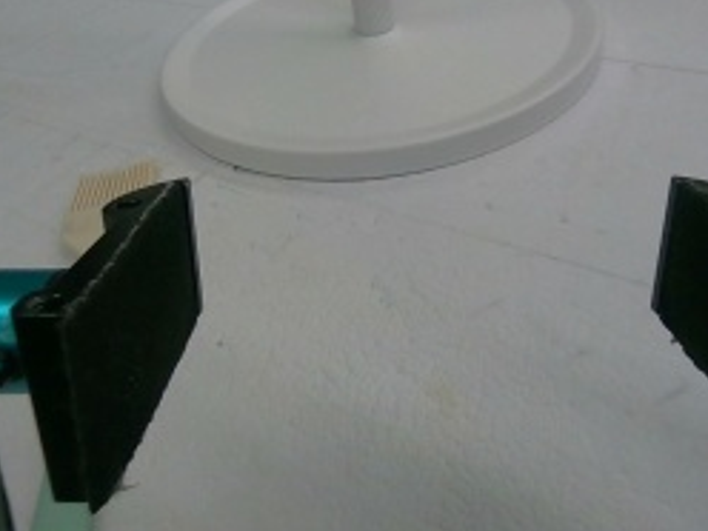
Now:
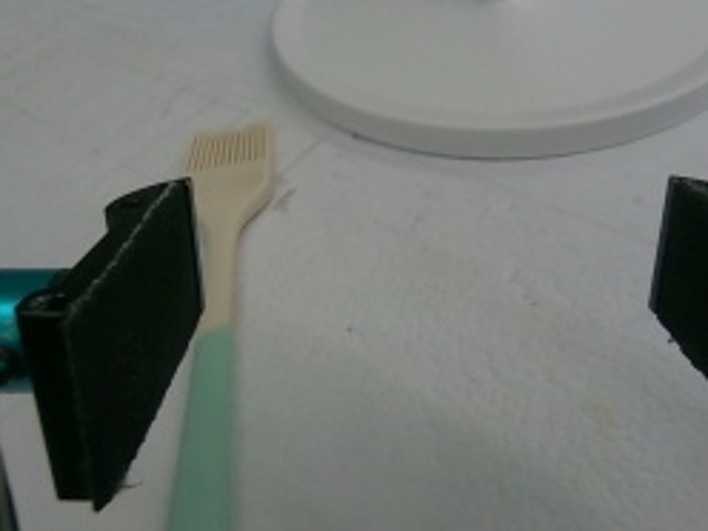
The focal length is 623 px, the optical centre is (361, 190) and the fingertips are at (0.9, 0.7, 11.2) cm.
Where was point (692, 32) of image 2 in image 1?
[539, 54]
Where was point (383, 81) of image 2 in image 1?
[261, 115]
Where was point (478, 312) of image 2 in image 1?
[338, 317]
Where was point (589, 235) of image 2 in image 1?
[443, 240]
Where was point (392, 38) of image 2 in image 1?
[273, 76]
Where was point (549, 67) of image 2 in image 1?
[412, 92]
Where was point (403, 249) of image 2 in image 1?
[274, 267]
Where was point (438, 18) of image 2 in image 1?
[316, 56]
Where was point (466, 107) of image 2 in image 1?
[335, 133]
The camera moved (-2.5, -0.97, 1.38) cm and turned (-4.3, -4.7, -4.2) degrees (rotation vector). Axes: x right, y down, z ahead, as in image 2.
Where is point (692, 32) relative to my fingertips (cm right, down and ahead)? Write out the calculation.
Same point in image 1: (539, 54)
Lens distortion: small
Corrected for the turn = (539, 54) rotated by (4.3, 4.7, 4.2) degrees = (612, 16)
Disparity in x = 612 − 692 = -80 px
Pixels from centre = 612 − 361 = 251 px
Depth = (focal length × move right − pixels from centre × move ahead) / disparity = (623 × (-2.5) − 251 × 1.38) / (-80) = (-1557.5 − 346.38) / (-80) = -1903.88 / (-80) = 23.8 cm
Right of the camera = (x − centre x) × depth / focal length = (692 − 361) × 23.8 / 623 = 12.6 cm
Down from the camera = (y − centre y) × depth / focal length = (32 − 190) × 23.8 / 623 = -6.0 cm
From the fingertips = (right, down, depth) − fingertips = (12.6, -6.0, 23.8) − (0.9, 0.7, 11.2) = (11.7, -6.7, 12.6) cm
Between the fingers? no
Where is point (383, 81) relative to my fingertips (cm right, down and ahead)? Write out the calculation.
Same point in image 1: (261, 115)
Lens distortion: small
Corrected for the turn = (261, 115) rotated by (4.3, 4.7, 4.2) degrees = (319, 63)
Disparity in x = 319 − 383 = -64 px
Pixels from centre = 319 − 361 = -42 px
Depth = (focal length × move right − pixels from centre × move ahead) / disparity = (623 × (-2.5) − (-42) × 1.38) / (-64) = (-1557.5 − (-57.96)) / (-64) = -1499.54 / (-64) = 23.4 cm
Right of the camera = (x − centre x) × depth / focal length = (383 − 361) × 23.4 / 623 = 0.8 cm
Down from the camera = (y − centre y) × depth / focal length = (81 − 190) × 23.4 / 623 = -4.1 cm
From the fingertips = (right, down, depth) − fingertips = (0.8, -4.1, 23.4) − (0.9, 0.7, 11.2) = (-0.1, -4.8, 12.2) cm
Between the fingers? no
